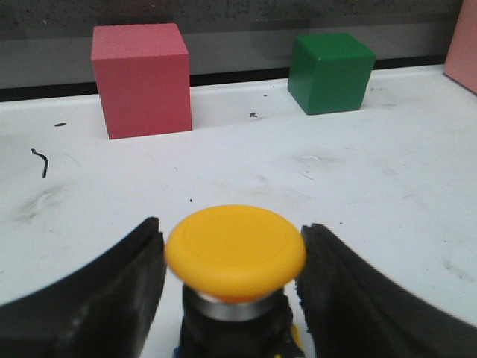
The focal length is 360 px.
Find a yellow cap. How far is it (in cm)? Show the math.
Location: (234, 253)
Endpoints: (165, 253), (305, 253)
Apparent size = 305 − 165 = 140 px
Actual size ≈ 3.8 cm
Distance from the camera = focal length × actual size / apparent size = 360 × 3.8 / 140 = 9.8 cm
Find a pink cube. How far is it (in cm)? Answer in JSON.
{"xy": [139, 60], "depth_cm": 22.8}
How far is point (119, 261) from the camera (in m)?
0.09
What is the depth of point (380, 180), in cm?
23.9
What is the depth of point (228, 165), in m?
0.24
